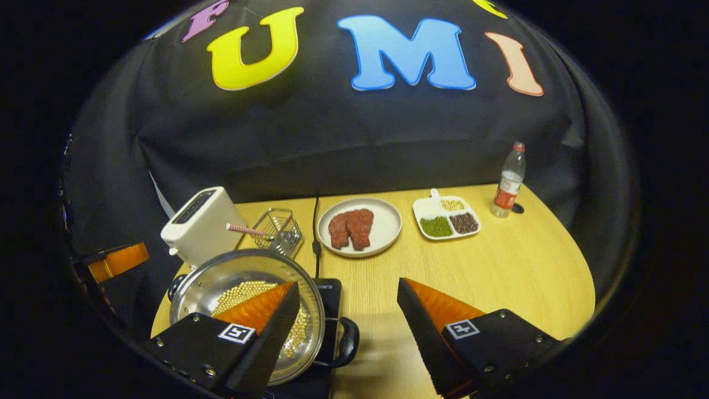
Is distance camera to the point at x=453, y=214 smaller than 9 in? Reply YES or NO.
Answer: NO
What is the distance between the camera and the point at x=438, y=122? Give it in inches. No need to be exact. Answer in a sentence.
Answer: It's 19 in away.
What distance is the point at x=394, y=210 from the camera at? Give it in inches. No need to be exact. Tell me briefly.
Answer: Roughly 20 in from the viewpoint.
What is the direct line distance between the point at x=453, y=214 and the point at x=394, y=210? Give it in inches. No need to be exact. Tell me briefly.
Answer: Approximately 6 in.
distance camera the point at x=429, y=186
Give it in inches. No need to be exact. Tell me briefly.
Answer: Estimated at 24 in.
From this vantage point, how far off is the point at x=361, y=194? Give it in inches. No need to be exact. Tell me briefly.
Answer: Depth: 25 in.
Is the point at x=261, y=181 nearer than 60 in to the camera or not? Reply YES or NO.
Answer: YES
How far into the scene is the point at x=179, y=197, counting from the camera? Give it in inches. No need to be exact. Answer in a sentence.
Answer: I'd say 25 in.
